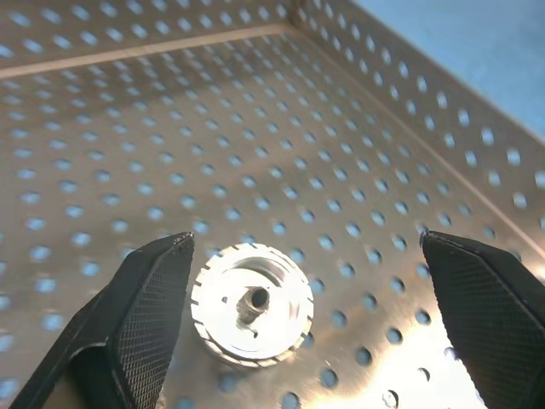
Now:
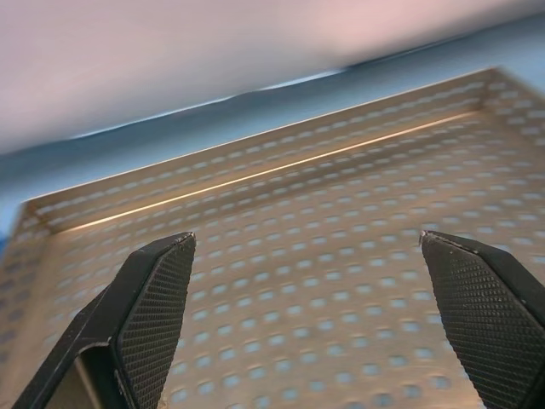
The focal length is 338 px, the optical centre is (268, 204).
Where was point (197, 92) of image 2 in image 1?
out of view
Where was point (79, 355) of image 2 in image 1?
on the gripper
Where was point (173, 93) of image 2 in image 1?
out of view
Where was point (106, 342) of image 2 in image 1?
on the gripper
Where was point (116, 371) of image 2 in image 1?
on the gripper
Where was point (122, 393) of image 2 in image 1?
on the gripper
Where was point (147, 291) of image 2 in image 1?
on the gripper
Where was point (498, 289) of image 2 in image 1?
on the gripper
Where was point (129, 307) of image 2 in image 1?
on the gripper
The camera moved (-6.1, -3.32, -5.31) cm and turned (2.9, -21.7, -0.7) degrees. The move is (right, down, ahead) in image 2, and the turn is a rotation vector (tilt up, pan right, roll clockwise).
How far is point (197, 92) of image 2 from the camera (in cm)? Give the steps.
In image 1: out of view, so can't triangulate
Depth by eye ~ 37.2 cm
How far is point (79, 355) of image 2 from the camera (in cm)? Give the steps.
In image 1: it moves with the camera, so can't triangulate
Depth by eye ~ 5.5 cm
